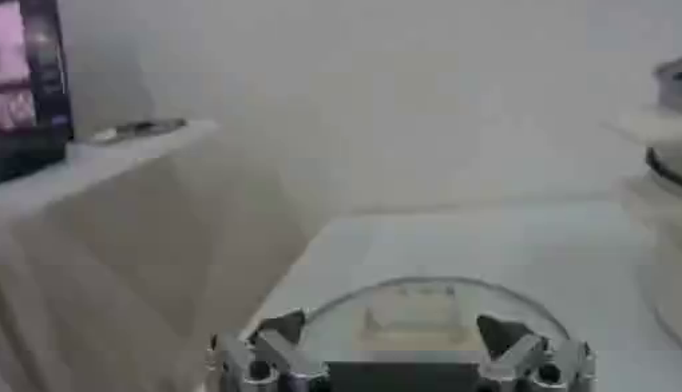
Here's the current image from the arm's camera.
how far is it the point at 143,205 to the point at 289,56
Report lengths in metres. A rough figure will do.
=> Approximately 0.46 metres.
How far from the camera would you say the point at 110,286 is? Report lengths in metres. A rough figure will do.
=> 1.07 metres or so.
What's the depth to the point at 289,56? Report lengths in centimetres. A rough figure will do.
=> It's roughly 74 centimetres from the lens.
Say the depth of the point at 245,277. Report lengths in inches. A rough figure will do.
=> Depth: 37 inches.
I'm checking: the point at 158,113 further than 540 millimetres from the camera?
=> yes
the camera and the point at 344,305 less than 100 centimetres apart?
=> yes
